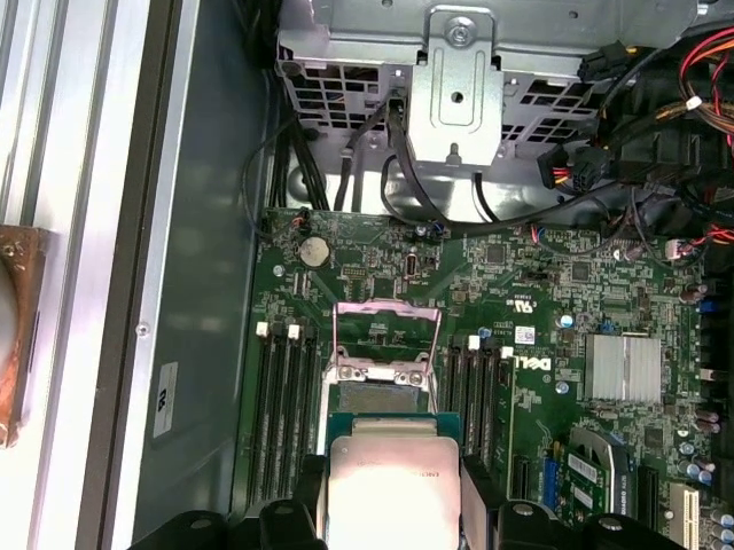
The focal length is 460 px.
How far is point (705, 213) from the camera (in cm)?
23.7
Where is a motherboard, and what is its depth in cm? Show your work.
Location: (562, 354)
Edges: (247, 358), (700, 393)
Apparent span = √((700 − 247)² + (393 − 358)²) = 454 px
True span ≈ 30.1 cm
Depth = focal length × true span / apparent span = 460 × 30.1 / 454 = 30.5 cm
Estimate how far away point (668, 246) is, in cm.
30.6
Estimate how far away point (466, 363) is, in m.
0.30
